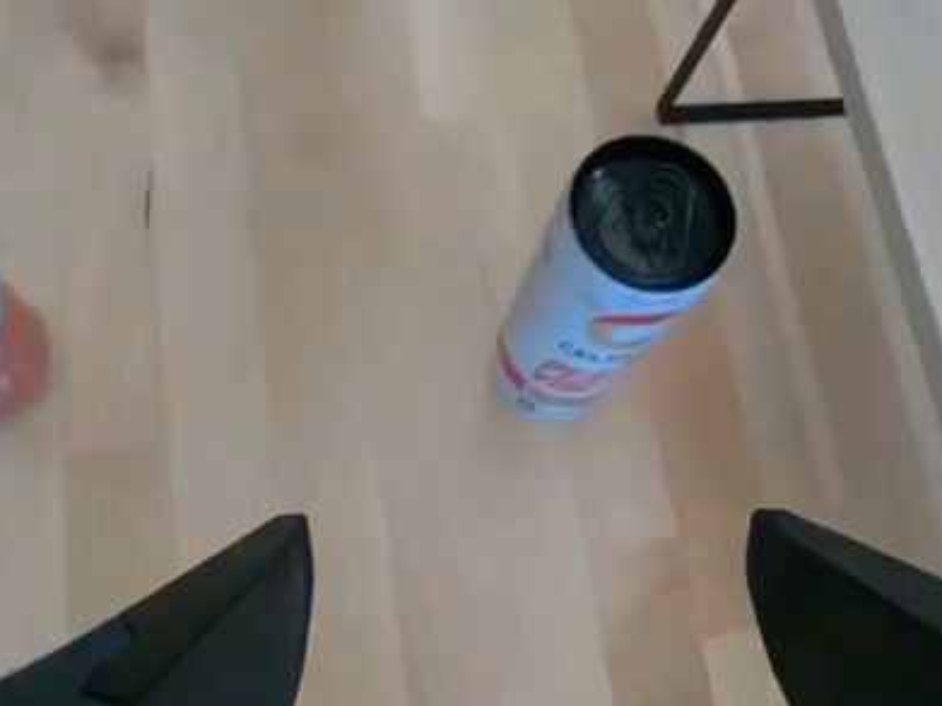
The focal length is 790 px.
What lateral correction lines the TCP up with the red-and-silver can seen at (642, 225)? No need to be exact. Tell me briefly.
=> 0.05m right or so.
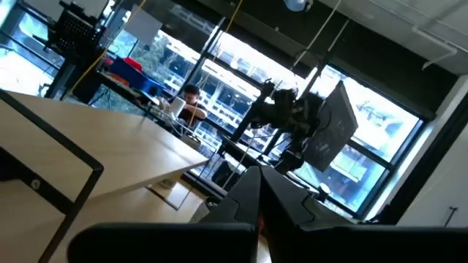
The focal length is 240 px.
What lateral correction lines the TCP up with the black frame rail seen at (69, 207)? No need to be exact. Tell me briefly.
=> 0.14m left or so.
